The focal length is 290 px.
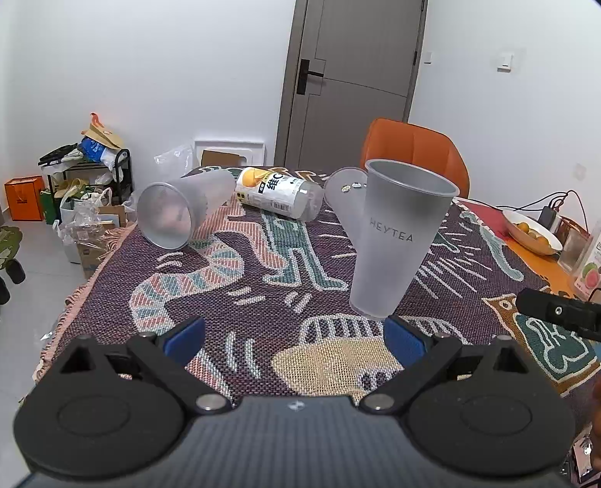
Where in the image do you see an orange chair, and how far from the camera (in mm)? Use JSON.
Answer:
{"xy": [414, 151], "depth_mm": 971}

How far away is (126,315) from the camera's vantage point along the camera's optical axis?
233mm

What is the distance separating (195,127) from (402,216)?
5.749ft

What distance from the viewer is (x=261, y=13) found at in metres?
1.30

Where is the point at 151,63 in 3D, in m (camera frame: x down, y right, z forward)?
(-1.132, -0.915, 1.346)

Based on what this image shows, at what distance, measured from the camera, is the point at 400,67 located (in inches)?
61.71

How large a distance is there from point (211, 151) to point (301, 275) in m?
1.58

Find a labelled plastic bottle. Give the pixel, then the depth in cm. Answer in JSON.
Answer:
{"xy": [277, 191], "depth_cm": 41.6}

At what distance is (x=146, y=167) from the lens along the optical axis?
168.7 centimetres

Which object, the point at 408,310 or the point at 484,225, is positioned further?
the point at 484,225

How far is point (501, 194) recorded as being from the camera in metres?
1.02

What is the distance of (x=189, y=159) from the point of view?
1.58 metres

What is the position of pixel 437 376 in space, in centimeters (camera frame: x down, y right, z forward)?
(3.8, 4.0, 7.0)

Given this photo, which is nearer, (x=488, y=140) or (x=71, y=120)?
(x=488, y=140)

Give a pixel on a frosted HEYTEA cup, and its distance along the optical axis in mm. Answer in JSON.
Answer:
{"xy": [399, 239], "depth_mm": 227}

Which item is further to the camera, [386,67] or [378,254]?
[386,67]

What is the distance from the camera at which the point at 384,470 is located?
0.04 meters

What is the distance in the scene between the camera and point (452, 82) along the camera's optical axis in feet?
4.14

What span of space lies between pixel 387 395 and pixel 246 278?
0.26m

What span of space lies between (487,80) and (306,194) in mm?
1289
